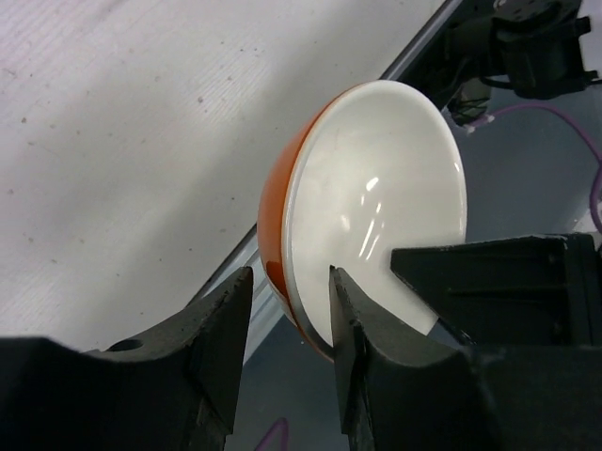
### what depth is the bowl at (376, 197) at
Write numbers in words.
twenty centimetres

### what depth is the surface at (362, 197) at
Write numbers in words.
twenty centimetres

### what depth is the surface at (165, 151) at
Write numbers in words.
thirty centimetres

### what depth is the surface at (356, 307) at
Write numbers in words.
ten centimetres

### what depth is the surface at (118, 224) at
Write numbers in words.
twenty-nine centimetres

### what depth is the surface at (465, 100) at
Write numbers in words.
forty-five centimetres

